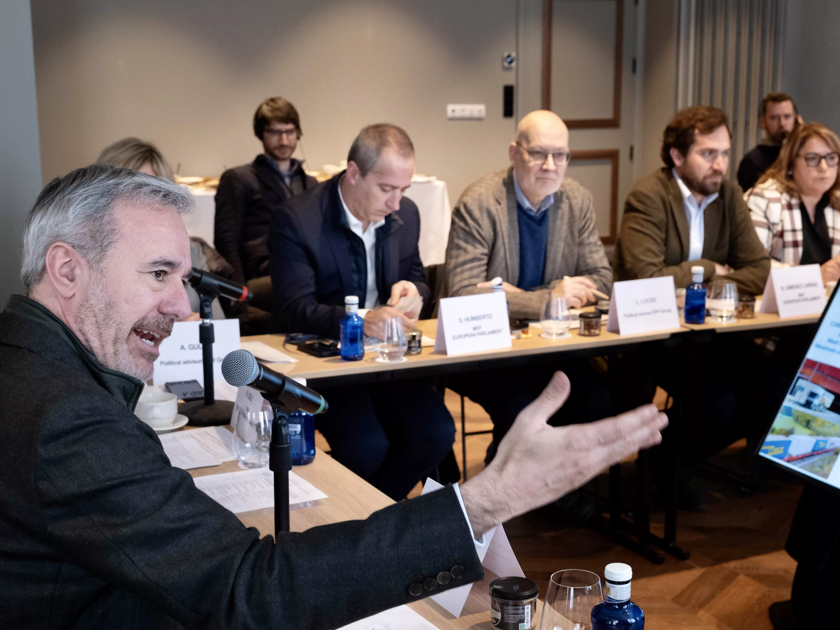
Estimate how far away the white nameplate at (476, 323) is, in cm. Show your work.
Edges: (435, 337), (510, 336)
Real size ≈ 20.3 cm
Size in the image = sqrt((510 - 435)^2 + (337 - 336)^2) = 75 px
Focal length ≈ 1270 px
Depth = focal length * real size / size in the image = 1270 * 20.3 / 75 = 343.7 cm
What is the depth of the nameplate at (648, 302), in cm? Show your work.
Edges: (607, 324), (680, 324)
Real size ≈ 21.1 cm
Size in the image = 680 - 607 = 73 px
Depth = focal length * real size / size in the image = 1270 * 21.1 / 73 = 367.1 cm
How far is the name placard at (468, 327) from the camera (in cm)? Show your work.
Edges: (435, 337), (510, 336)
Real size ≈ 20.3 cm
Size in the image = sqrt((510 - 435)^2 + (337 - 336)^2) = 75 px
Depth = focal length * real size / size in the image = 1270 * 20.3 / 75 = 343.7 cm
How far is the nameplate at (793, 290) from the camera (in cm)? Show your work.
Edges: (762, 295), (825, 296)
Real size ≈ 19.5 cm
Size in the image = sqrt((825 - 762)^2 + (296 - 295)^2) = 63 px
Depth = focal length * real size / size in the image = 1270 * 19.5 / 63 = 393.1 cm
